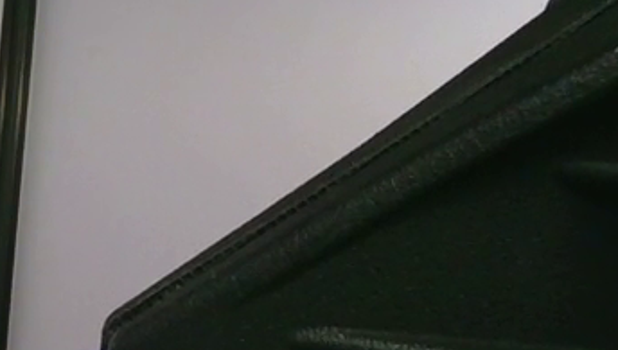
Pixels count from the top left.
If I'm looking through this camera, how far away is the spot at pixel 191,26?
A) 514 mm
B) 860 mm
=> B)
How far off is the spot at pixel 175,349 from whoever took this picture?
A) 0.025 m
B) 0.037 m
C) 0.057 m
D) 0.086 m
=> D)
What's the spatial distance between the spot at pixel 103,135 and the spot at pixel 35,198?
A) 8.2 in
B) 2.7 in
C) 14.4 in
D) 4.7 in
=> D)
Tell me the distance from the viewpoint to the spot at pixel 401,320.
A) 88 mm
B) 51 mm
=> A)
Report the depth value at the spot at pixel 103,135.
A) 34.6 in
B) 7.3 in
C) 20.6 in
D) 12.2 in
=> A)
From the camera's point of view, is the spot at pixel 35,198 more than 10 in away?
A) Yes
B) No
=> A)
